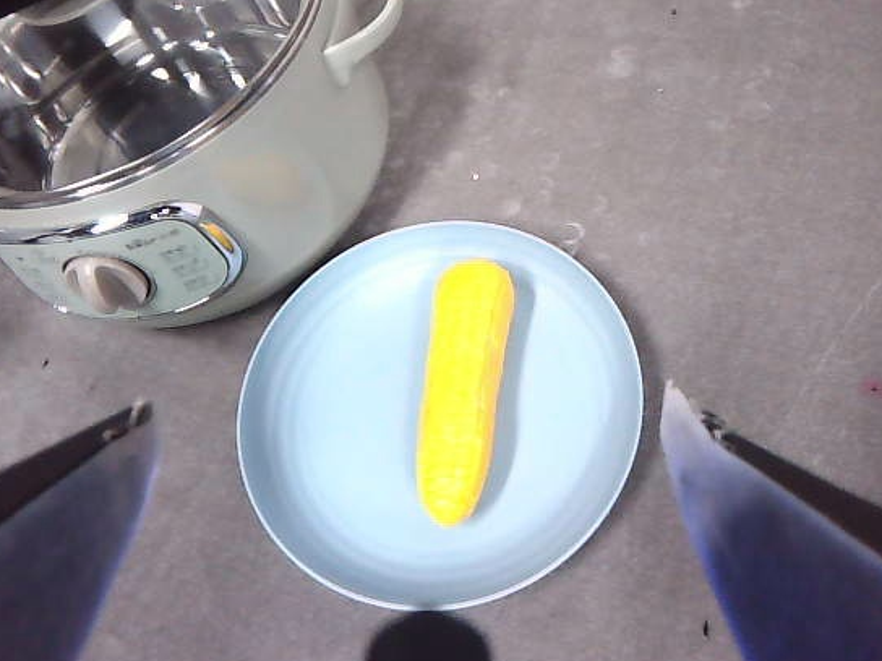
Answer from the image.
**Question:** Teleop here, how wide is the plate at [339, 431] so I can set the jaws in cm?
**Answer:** 19.8

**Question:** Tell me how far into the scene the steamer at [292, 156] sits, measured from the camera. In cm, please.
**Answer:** 36.0

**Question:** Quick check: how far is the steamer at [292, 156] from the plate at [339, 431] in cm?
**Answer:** 14.2

